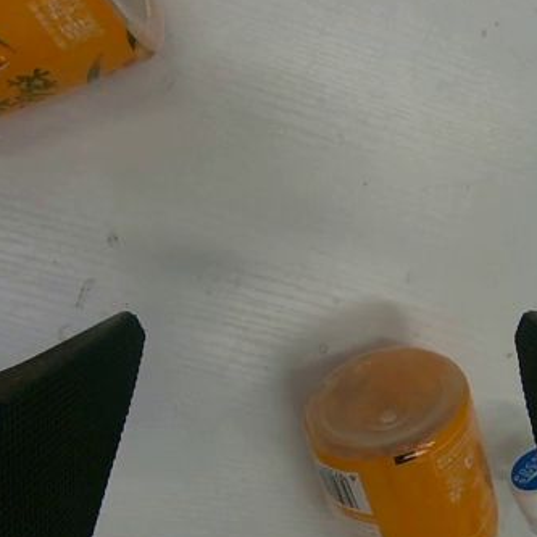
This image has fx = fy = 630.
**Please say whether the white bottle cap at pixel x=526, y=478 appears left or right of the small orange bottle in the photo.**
right

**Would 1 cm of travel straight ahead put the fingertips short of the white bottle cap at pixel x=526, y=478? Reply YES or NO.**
YES

